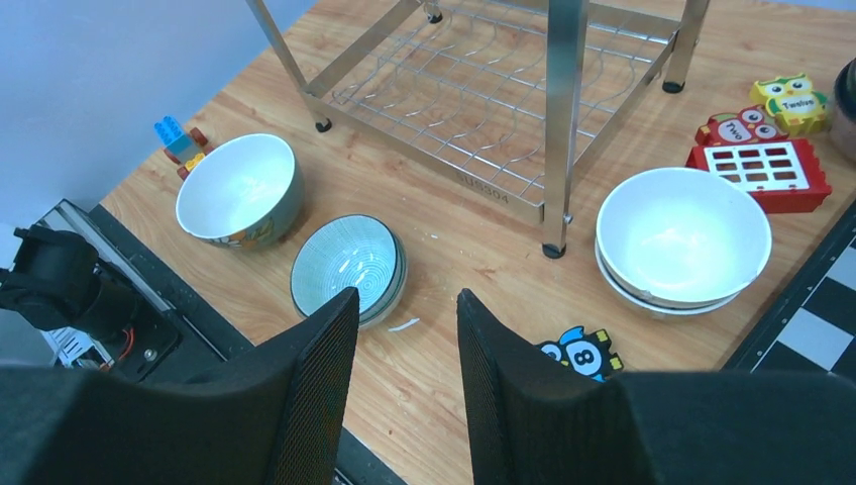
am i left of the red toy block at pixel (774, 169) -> yep
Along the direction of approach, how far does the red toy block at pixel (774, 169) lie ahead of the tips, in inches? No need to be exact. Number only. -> 9
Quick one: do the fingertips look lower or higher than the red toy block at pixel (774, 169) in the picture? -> lower
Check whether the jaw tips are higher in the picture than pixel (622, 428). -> yep
